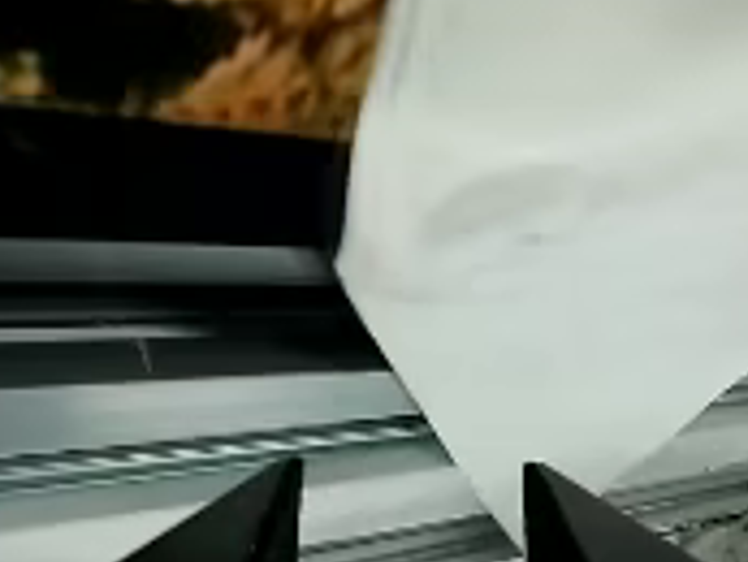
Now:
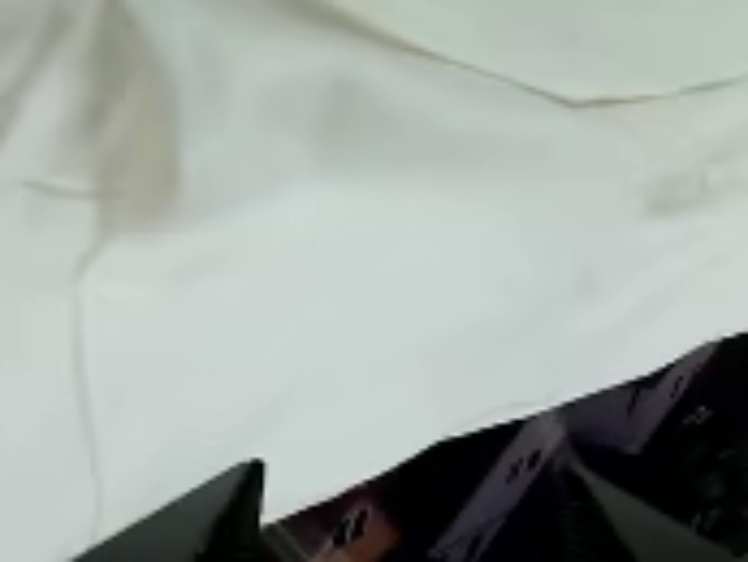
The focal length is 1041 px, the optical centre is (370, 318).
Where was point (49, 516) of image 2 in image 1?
out of view
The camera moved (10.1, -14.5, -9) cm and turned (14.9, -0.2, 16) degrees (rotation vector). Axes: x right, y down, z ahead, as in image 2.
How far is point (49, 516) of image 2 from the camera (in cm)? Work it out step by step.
In image 1: out of view, so can't triangulate
Depth by eye: about 26.4 cm
